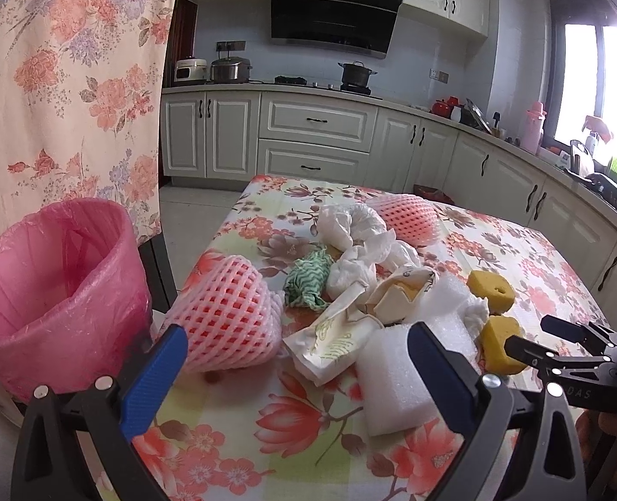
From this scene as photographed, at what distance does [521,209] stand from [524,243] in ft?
2.056

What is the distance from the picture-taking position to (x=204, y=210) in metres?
1.621

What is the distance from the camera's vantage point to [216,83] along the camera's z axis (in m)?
1.494

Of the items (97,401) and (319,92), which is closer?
(97,401)

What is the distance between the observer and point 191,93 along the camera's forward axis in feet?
4.734

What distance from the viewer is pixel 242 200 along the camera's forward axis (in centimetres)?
43.6

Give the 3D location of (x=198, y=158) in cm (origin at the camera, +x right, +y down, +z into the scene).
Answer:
(-79.1, -66.7, 172.6)

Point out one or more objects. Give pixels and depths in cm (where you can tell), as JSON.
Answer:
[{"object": "white foam block", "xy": [394, 377], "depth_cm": 14.6}, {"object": "pink-lined bin", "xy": [53, 287]}, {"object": "green cloth", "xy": [307, 279], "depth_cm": 24.6}, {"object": "floral curtain", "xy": [61, 77]}, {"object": "pink foam net", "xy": [226, 312]}]

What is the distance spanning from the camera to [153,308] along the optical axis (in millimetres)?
719

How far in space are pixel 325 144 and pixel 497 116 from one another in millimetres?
1264

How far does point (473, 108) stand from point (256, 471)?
189.3 centimetres

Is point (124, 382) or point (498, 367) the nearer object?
point (124, 382)

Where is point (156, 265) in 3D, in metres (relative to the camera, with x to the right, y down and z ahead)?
(-0.464, 0.047, 0.716)

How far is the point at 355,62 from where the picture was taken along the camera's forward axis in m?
1.546

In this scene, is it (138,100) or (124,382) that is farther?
(138,100)

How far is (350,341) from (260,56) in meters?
2.289

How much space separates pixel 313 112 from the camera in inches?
59.63

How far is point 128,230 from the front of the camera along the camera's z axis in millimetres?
203
